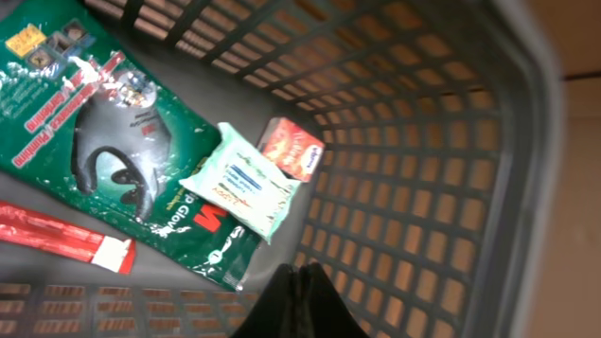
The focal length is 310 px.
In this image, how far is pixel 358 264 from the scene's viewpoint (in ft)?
1.074

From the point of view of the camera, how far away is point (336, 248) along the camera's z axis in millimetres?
355

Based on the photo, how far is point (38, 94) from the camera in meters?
0.224

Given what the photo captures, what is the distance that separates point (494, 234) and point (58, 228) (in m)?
0.345

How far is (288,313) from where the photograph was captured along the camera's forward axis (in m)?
0.069

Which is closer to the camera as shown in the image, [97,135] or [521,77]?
[521,77]

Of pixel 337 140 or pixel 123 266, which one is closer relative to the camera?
pixel 123 266

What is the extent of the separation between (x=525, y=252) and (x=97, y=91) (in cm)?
34.4

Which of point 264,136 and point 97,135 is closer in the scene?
point 97,135

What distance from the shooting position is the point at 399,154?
316 mm

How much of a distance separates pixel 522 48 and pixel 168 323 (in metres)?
0.328

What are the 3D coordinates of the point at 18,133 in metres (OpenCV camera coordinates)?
(-0.205, -0.025, 0.222)

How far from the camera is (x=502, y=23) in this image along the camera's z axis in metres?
0.167

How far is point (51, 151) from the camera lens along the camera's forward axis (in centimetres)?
23.5

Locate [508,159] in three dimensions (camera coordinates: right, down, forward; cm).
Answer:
(16.0, -0.7, 23.4)

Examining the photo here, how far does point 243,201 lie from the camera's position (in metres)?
0.319

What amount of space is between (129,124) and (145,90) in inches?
1.27

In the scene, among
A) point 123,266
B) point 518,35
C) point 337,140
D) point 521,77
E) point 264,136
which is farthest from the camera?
point 337,140

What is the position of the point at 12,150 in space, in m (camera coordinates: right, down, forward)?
(-0.210, -0.014, 0.223)

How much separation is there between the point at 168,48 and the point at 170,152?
98mm

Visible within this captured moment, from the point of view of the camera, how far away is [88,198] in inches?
10.06

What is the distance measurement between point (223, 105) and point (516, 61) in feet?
0.851

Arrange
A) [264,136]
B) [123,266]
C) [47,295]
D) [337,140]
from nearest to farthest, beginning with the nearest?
[47,295] → [123,266] → [264,136] → [337,140]
